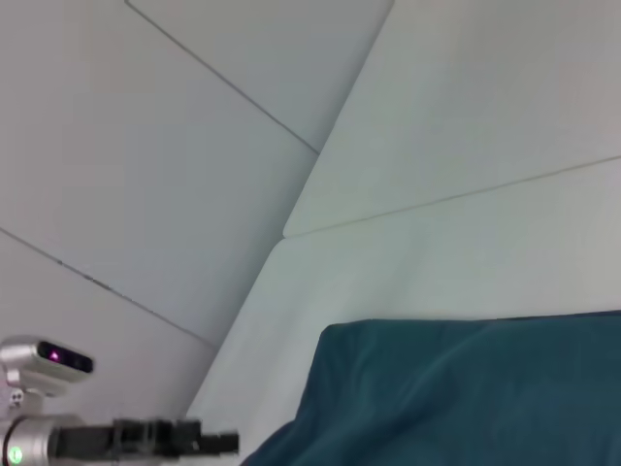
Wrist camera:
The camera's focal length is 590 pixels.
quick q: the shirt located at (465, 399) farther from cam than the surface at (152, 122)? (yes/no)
no
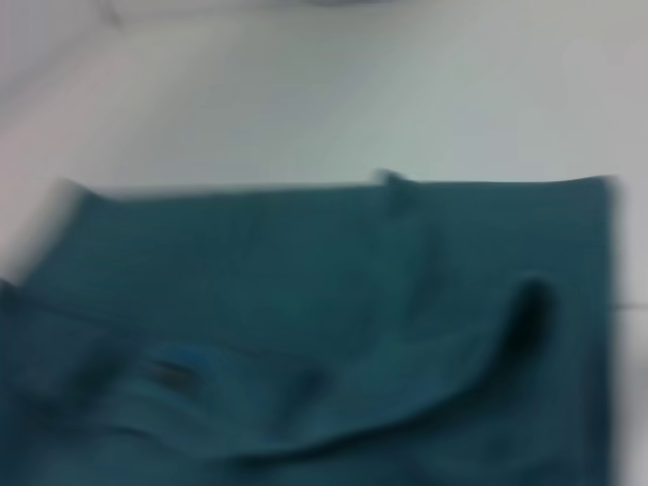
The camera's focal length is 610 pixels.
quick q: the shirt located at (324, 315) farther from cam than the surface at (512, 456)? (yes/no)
yes
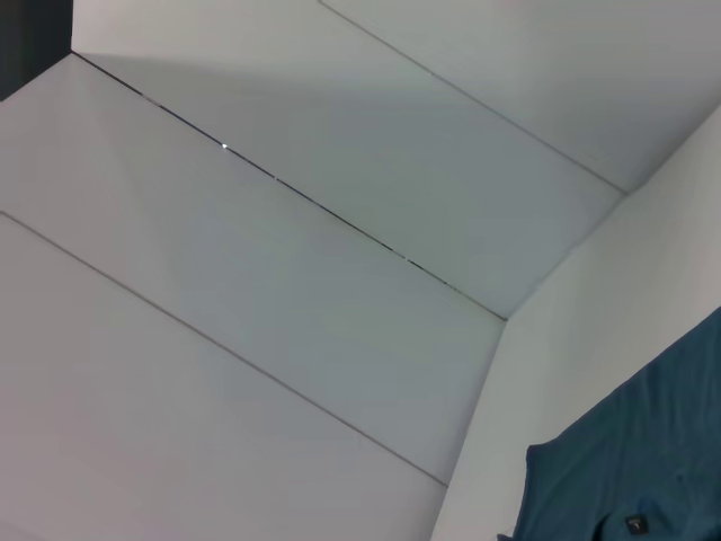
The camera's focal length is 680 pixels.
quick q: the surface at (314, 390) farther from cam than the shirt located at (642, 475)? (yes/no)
yes
